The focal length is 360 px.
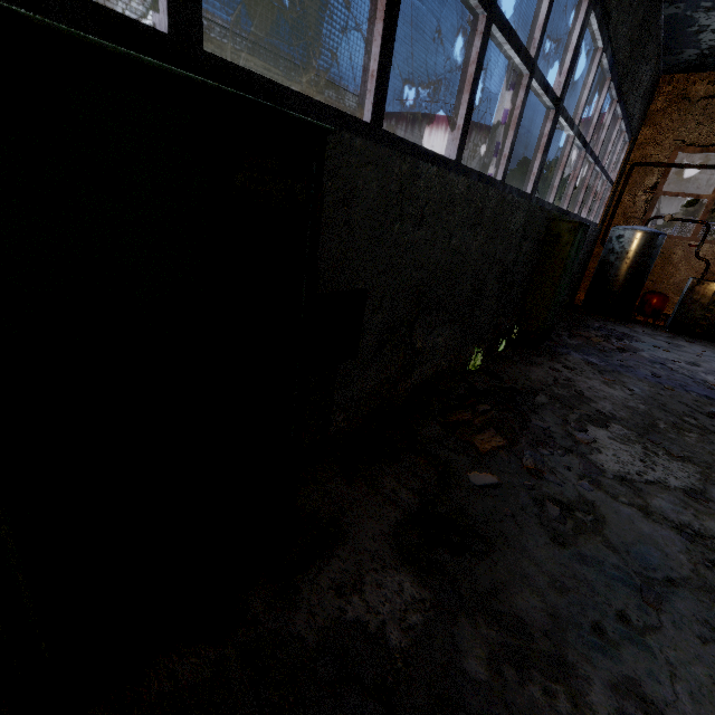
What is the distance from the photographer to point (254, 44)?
2372cm

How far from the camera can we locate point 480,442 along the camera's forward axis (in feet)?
12.5

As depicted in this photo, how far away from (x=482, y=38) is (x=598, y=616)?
4436mm

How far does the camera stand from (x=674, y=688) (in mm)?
1996

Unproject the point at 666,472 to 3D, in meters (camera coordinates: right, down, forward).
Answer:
(3.41, 1.26, 3.95)

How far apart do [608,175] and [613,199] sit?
2.62 metres

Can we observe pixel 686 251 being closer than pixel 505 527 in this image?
No

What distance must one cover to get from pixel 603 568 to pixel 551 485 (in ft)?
2.81

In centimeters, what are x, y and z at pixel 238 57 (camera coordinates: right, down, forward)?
(-775, -1953, 2328)

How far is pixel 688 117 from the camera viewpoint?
407 inches

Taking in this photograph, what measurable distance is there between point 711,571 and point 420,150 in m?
4.02

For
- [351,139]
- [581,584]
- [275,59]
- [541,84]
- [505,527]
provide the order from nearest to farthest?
[351,139]
[581,584]
[505,527]
[541,84]
[275,59]

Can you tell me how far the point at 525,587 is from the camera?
7.99ft

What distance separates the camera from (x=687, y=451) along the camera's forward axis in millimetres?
4414

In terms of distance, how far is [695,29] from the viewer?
320 inches

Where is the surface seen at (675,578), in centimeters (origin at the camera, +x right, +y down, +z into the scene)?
(238, 165, 268)

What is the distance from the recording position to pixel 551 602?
2357 mm

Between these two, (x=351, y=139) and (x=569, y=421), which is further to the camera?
(x=569, y=421)

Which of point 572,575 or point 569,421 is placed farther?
point 569,421

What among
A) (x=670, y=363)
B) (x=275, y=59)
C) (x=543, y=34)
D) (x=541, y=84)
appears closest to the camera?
(x=543, y=34)

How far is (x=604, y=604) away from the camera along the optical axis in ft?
7.86

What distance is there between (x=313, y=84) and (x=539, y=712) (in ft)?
116

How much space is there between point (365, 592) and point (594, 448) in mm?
3362
